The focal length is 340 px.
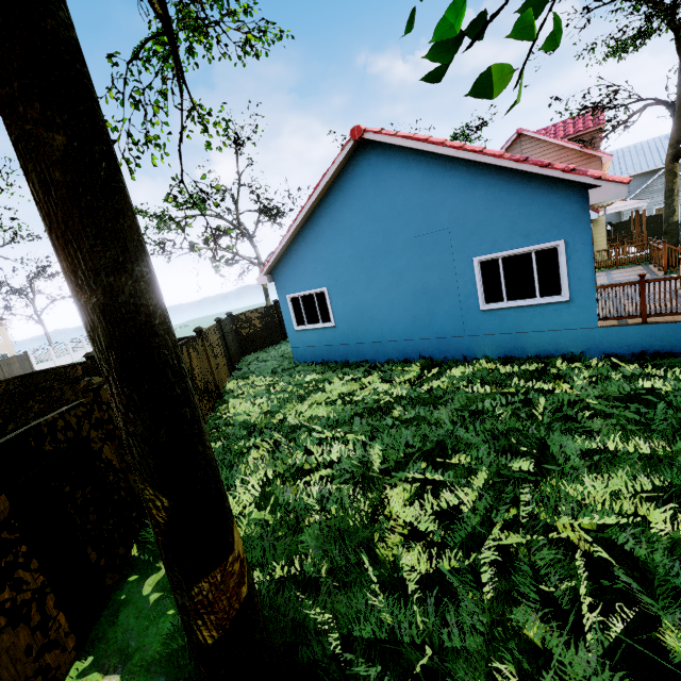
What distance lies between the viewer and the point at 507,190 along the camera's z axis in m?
8.09

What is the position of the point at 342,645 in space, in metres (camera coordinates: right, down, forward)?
(0.02, 3.01, 3.36)

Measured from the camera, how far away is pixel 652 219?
2722cm

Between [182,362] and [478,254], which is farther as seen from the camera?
[478,254]

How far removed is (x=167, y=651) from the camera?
135 inches

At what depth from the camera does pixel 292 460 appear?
6246 mm

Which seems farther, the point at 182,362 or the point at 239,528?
the point at 239,528

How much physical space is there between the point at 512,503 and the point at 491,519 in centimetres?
36

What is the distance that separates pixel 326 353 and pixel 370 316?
2.58 metres

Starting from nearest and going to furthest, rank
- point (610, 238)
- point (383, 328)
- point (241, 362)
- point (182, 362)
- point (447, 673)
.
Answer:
point (182, 362), point (447, 673), point (383, 328), point (241, 362), point (610, 238)

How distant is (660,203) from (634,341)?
1391 inches

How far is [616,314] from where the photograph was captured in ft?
27.8

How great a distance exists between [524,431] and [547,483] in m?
1.16

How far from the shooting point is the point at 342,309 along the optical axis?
38.9 ft

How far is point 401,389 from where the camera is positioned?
8594mm

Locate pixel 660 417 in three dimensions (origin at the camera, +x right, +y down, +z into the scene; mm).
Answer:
(4791, 1156, 5102)

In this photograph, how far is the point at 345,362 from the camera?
12.3m

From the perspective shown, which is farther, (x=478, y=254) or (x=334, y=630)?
(x=478, y=254)

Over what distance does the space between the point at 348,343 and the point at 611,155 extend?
799 inches

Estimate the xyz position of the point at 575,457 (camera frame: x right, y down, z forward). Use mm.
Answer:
(3262, 1620, 4734)

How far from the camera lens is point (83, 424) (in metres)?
4.58

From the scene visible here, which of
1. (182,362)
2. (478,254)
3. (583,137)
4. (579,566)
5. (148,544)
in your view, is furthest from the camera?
(583,137)

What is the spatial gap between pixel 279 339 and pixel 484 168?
14331mm
